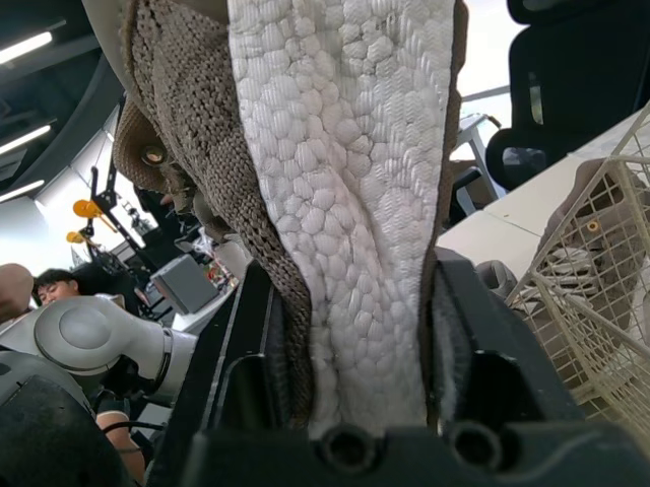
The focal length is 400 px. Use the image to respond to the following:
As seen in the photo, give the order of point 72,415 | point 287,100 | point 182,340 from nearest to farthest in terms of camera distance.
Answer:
point 287,100 → point 72,415 → point 182,340

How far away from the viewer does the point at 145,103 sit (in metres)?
0.075

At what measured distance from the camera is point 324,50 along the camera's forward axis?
0.234 ft

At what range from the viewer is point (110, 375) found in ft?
1.087

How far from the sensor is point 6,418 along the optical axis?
0.232m

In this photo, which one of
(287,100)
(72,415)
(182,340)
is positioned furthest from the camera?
(182,340)

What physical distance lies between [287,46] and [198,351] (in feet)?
0.178

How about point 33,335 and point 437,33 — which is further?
point 33,335

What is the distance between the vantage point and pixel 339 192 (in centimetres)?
7.3

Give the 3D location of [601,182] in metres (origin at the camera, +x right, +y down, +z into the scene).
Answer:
(0.177, -0.040, 0.255)

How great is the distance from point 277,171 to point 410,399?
51mm

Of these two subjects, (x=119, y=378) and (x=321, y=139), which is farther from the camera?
(x=119, y=378)

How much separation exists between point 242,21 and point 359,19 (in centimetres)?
2.1

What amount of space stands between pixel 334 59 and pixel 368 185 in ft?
0.078

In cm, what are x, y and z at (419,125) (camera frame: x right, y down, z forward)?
(1.7, -2.2, 7.5)

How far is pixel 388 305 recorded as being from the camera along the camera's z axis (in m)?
0.074

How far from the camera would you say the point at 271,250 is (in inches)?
2.85

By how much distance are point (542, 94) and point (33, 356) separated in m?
1.164

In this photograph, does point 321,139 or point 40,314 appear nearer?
point 321,139

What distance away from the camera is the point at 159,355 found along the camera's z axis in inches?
14.45

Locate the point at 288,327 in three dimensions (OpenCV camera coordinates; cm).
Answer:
(-0.7, 1.6, 7.4)

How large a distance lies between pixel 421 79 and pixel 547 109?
1.137 m

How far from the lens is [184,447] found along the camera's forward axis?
0.061 meters
